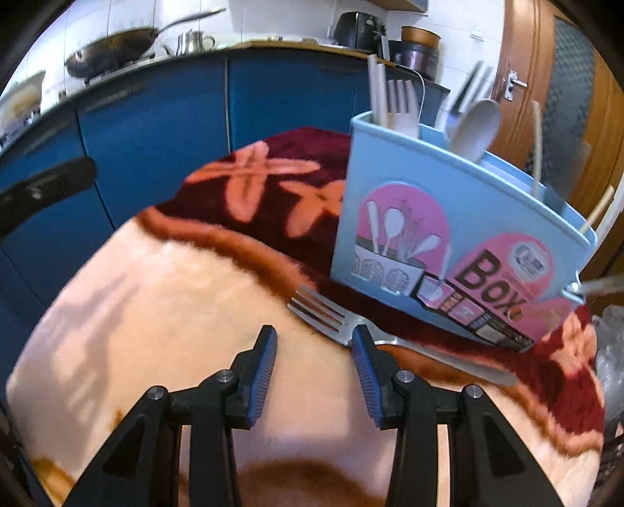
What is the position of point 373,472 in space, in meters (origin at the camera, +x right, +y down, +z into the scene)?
(0.030, 0.097, 0.083)

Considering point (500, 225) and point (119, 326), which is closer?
point (500, 225)

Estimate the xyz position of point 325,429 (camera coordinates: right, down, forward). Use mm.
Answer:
(6, 77, 98)

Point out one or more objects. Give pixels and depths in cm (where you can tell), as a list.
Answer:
- pale spoon (475, 128): 9.7 cm
- metal fork (351, 327)
- cloth (296, 195): 22.8 cm
- tabletop (163, 312): 13.2 cm
- light blue utensil box (449, 218): 9.7 cm

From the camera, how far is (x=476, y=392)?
0.063 metres

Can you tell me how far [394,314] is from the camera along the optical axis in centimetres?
14.8

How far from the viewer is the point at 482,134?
0.320ft

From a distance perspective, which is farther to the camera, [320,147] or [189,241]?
[320,147]

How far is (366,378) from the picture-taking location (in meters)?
0.089

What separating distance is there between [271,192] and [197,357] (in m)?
0.171

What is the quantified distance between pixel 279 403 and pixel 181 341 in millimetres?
67

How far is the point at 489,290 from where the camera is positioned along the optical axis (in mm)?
108

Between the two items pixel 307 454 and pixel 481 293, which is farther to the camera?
pixel 481 293

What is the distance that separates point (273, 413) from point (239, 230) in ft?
0.482

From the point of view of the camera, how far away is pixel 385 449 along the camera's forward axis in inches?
3.57

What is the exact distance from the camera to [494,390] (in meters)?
0.108

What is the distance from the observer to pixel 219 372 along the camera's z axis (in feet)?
0.256

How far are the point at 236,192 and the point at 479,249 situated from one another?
0.219 m
